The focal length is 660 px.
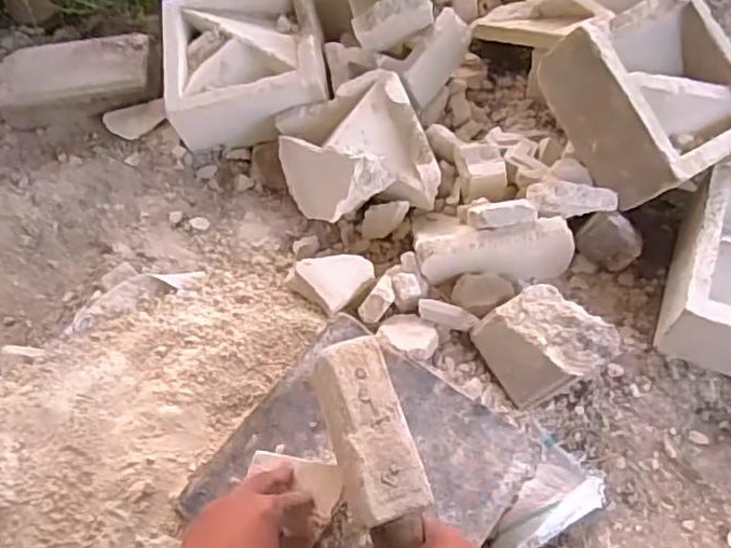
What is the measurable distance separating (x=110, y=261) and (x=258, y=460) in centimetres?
34.7

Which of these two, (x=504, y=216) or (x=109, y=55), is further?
(x=109, y=55)

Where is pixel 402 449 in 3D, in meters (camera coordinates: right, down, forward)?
(0.027, 0.130, 0.486)

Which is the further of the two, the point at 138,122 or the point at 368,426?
the point at 138,122

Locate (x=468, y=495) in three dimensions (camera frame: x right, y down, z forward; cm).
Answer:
(9.2, 19.8, 58.6)

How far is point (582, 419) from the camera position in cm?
69.2

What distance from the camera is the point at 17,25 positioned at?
1.041 m

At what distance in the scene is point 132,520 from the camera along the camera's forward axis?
23.15 inches

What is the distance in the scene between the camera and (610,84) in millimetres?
690

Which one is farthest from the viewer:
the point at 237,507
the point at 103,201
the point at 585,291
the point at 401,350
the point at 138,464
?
the point at 103,201

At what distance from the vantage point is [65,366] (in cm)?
70.0

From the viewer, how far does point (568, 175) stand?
77.3cm

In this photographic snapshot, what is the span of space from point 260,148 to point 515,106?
35.7cm

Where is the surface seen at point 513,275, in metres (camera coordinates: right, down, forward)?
(0.169, 0.002, 0.754)

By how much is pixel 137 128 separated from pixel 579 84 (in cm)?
57.3

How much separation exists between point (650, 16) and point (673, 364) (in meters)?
0.389

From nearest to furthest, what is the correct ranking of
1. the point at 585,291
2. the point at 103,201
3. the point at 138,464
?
the point at 138,464 → the point at 585,291 → the point at 103,201

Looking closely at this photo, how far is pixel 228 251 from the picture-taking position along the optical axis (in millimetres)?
806

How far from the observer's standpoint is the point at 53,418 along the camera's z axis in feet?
2.090

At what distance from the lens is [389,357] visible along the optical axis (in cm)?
65.4

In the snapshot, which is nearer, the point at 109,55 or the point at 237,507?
the point at 237,507

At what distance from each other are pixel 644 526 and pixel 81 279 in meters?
0.686

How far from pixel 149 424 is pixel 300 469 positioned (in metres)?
0.159
